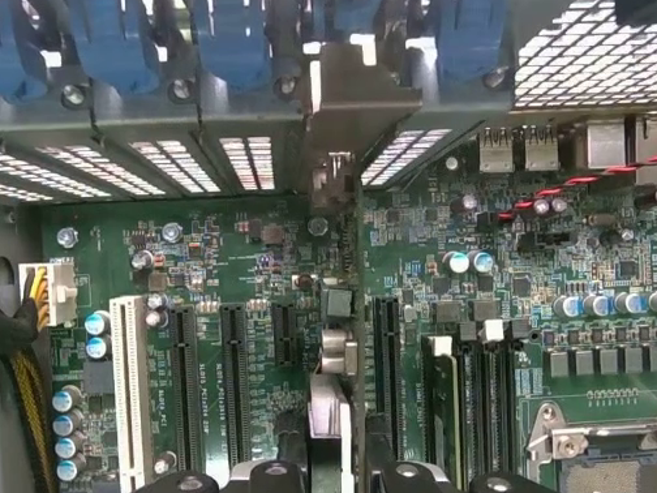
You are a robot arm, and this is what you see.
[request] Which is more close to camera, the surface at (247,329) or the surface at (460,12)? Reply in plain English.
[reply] Checking the surface at (247,329) against the surface at (460,12), the one with less depth is the surface at (460,12).
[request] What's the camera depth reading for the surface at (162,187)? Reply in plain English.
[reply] The estimated depth of the surface at (162,187) from the camera is 6.9 in.
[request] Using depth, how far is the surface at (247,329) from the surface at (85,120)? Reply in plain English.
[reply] As the crow flies, the surface at (247,329) to the surface at (85,120) is 4.8 in.
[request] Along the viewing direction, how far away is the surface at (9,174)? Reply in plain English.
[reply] From the look of it, the surface at (9,174) is 5.3 in from the camera.
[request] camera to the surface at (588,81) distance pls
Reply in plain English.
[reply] The estimated depth of the surface at (588,81) from the camera is 6.2 in.
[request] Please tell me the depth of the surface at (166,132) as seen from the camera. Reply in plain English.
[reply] The surface at (166,132) has a depth from the camera of 4.1 in.
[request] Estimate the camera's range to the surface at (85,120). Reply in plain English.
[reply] The image puts the surface at (85,120) at a depth of 3.8 in.
